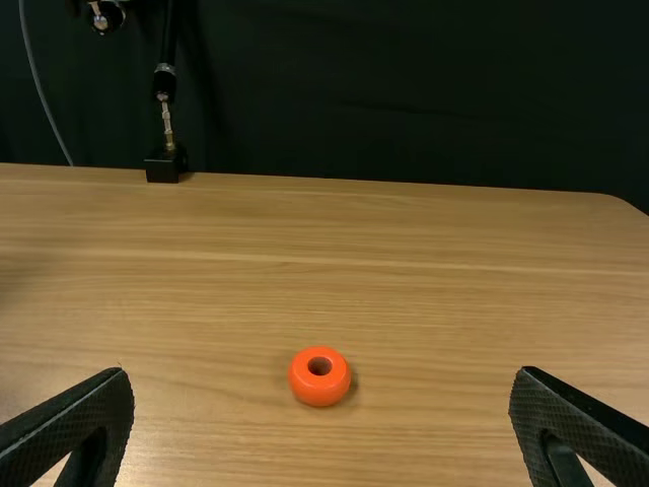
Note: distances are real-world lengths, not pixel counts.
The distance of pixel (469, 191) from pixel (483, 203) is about 4.2 cm.
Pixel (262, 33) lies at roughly 59.9 cm from the camera.
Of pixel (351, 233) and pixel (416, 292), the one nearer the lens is pixel (416, 292).
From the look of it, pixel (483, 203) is 57.3 cm from the camera.
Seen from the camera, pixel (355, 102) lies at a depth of 64.3 cm.
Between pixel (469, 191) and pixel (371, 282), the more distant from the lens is pixel (469, 191).
